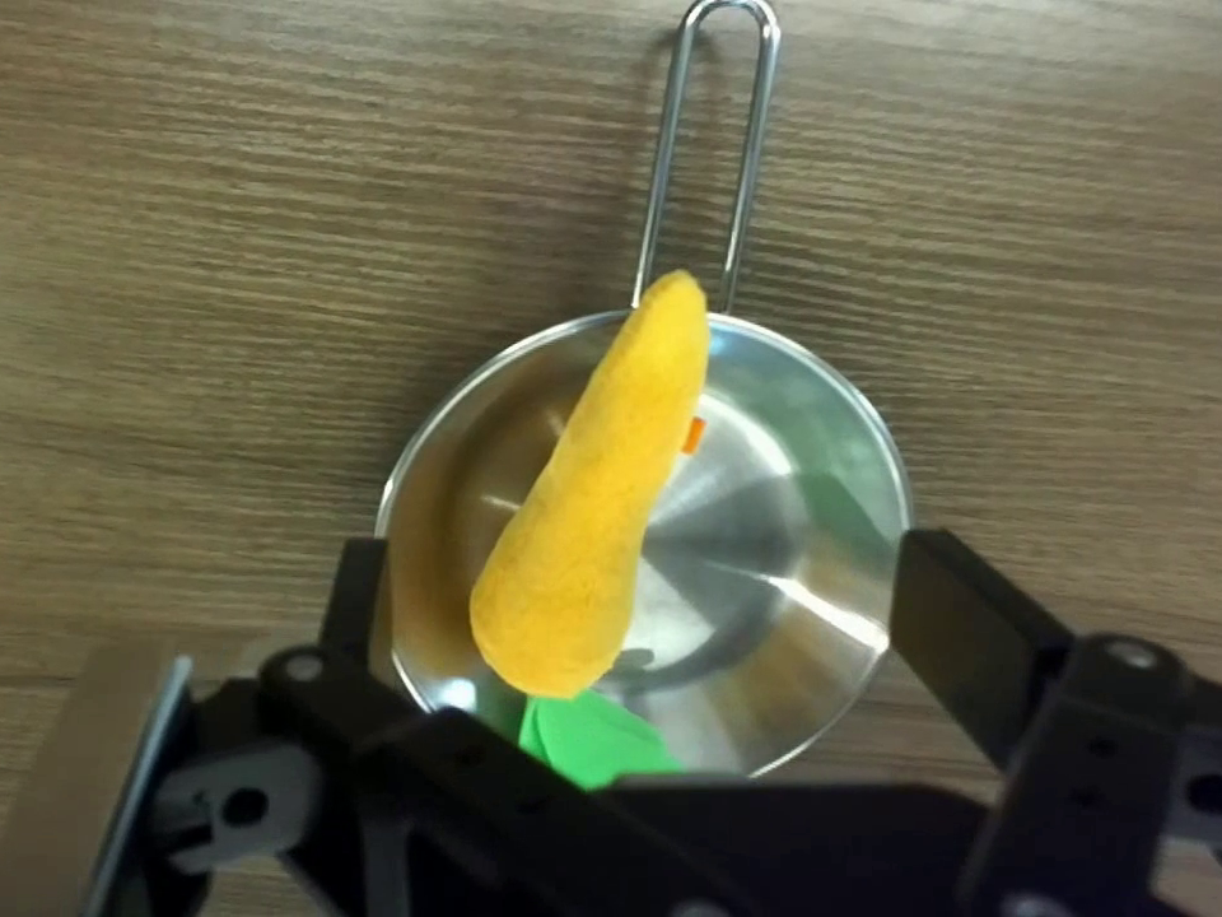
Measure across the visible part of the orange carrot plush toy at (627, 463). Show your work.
Actual size: about 9.7 cm
Opposite edges: (510, 685), (707, 312)
Size in pixels = sqrt((707 - 510)^2 + (685 - 312)^2) = 422 px
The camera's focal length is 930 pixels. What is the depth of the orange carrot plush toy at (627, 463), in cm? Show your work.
Depth = focal length * actual size / size in pixels = 930 * 9.7 / 422 = 21.4 cm
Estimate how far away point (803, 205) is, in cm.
23.4
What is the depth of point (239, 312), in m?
0.24
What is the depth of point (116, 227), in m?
0.24
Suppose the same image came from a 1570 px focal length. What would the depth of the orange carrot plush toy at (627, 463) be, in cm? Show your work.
Depth = focal length * actual size / size in pixels = 1570 * 9.7 / 422 = 36.1 cm
